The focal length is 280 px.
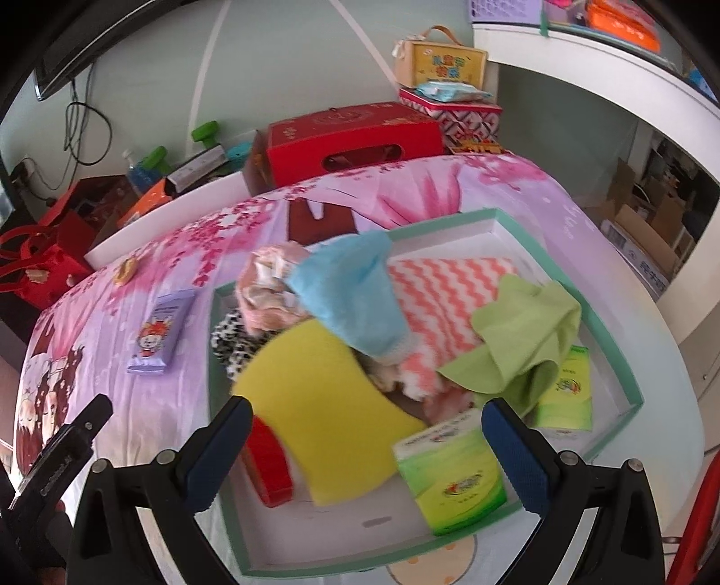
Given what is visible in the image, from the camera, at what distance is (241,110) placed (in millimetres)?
498

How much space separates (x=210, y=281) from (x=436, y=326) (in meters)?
0.250

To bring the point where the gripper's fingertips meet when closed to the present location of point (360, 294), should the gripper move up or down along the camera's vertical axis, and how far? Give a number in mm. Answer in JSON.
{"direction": "up", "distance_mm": 48}

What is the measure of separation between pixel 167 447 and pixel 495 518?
0.808ft

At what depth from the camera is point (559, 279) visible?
19.8 cm

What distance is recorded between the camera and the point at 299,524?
0.139 m

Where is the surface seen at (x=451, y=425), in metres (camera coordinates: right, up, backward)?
(0.043, -0.053, -0.125)

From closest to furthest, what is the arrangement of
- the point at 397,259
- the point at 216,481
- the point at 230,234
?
the point at 216,481, the point at 397,259, the point at 230,234

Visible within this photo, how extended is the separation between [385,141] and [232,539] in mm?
579

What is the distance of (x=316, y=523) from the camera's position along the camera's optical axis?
13.9cm

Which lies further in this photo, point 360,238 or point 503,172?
point 503,172

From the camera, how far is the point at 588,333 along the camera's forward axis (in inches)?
6.83

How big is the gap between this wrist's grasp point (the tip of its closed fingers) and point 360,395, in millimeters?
14

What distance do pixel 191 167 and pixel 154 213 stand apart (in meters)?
0.109

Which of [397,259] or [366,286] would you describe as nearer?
[366,286]

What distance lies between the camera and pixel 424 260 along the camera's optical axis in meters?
0.229

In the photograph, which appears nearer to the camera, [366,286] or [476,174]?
[366,286]

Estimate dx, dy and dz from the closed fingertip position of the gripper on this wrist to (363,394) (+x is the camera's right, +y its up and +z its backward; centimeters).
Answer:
(-0.2, -0.4, -1.3)

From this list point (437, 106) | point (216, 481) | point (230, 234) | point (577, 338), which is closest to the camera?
point (216, 481)

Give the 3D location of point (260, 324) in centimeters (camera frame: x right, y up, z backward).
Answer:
(-6.6, -0.4, -16.8)

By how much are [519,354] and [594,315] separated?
0.351ft

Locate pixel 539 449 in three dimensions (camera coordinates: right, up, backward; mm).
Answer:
(54, -41, -66)

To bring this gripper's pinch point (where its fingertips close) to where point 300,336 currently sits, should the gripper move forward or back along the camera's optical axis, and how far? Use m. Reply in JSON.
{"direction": "forward", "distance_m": 0.020}

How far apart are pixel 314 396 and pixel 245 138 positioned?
2.307ft

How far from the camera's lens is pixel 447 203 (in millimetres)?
308

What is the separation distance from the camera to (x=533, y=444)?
0.226 feet

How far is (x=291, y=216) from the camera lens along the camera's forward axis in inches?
12.94
